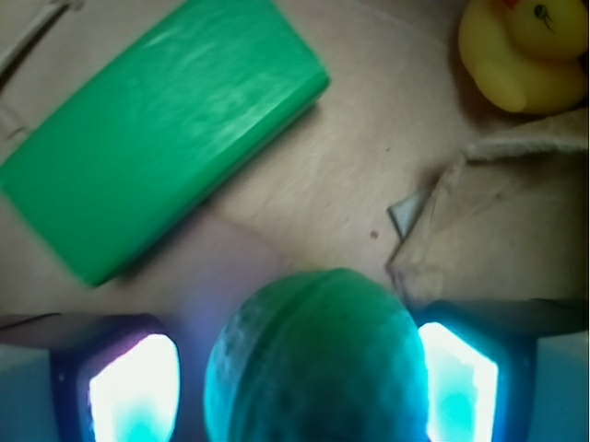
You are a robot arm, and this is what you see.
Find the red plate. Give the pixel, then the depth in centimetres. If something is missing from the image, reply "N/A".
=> N/A
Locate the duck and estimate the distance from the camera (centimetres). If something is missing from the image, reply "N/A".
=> x=525, y=51, 5.8 cm
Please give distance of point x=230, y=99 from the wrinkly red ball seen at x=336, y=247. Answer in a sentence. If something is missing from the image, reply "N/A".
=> N/A
